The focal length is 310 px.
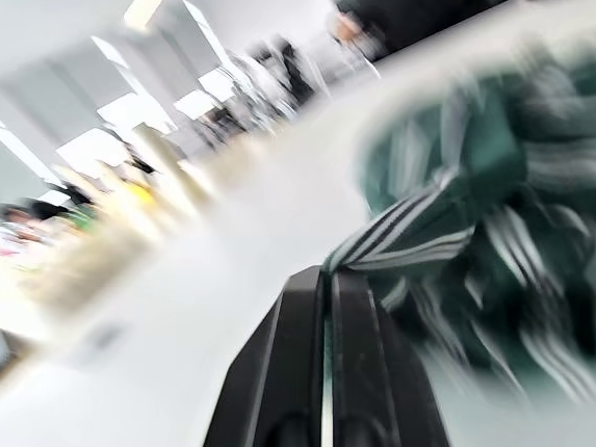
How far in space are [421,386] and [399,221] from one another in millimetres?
60

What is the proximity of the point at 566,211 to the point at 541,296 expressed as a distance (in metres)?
0.034

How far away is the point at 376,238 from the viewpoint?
0.330 ft

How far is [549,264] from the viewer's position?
111mm

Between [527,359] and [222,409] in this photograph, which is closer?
[222,409]

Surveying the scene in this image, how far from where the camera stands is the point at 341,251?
97 mm

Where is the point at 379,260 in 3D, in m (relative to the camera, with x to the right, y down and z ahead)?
(0.026, 0.012, 0.097)

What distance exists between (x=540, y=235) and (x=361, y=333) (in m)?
0.094

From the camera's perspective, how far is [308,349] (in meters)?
0.062

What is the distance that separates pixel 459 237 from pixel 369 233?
0.121ft

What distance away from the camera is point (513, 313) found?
0.368 feet

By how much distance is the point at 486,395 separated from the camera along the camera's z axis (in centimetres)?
11.4

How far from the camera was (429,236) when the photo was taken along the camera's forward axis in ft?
0.351

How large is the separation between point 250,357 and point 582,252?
127mm

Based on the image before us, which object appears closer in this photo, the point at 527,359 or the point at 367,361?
the point at 367,361

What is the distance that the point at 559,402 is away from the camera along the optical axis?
0.104m

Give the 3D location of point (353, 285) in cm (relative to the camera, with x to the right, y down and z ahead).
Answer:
(1.4, 1.6, 7.8)

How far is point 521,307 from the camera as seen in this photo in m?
0.111

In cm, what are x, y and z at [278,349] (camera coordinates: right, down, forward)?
(-0.4, 2.6, 6.3)

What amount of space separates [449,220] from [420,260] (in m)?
0.021
